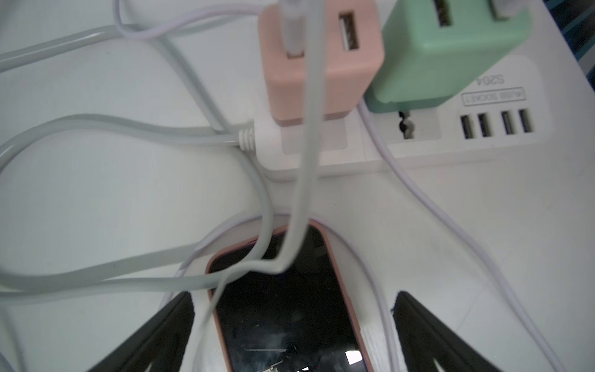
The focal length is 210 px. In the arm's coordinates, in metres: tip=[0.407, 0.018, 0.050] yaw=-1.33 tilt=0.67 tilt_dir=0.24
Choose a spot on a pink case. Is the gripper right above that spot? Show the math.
Pink case: pixel (289, 319)
Spot straight below the gripper: (293, 288)
Gap right in the image ≈ -0.003 m
Gap up in the image ≈ -0.016 m
Image right, in the arm's axes = (cos(yaw), sin(yaw)) = (cos(-1.33), sin(-1.33)) = (0.238, -0.971)
Image up, in the arm's axes = (-sin(yaw), cos(yaw)) = (0.971, 0.238)
Move = gap right × image right + gap up × image up = -0.003 × (0.238, -0.971) + (-0.016) × (0.971, 0.238) = (-0.016, -0.001) m
New position = tip + move = (0.407, 0.018) + (-0.016, -0.001) = (0.391, 0.017) m
Distance to move = √((-0.016)² + (-0.001)²) = 0.016 m
Lined up (within 0.02 m)? 0.016 < 0.02, so yes
